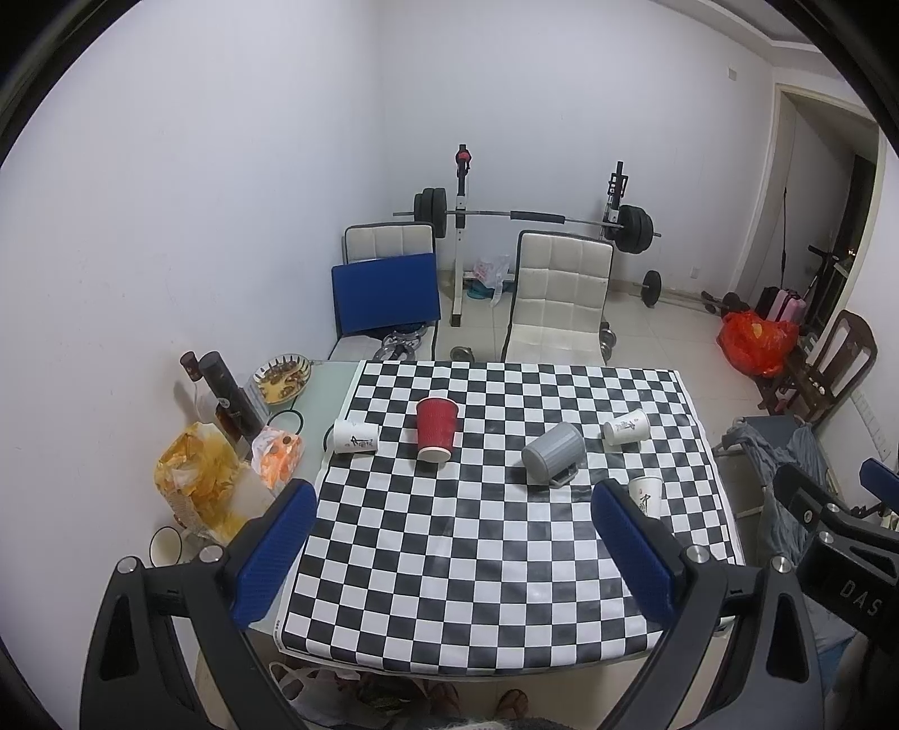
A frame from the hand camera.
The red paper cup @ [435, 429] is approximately 8 centimeters in width.
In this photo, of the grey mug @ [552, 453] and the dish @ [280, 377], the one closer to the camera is the grey mug.
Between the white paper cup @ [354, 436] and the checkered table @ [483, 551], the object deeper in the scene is the white paper cup.
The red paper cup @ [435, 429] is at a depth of 67 centimeters.
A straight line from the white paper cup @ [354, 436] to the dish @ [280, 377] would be 34 centimeters long.
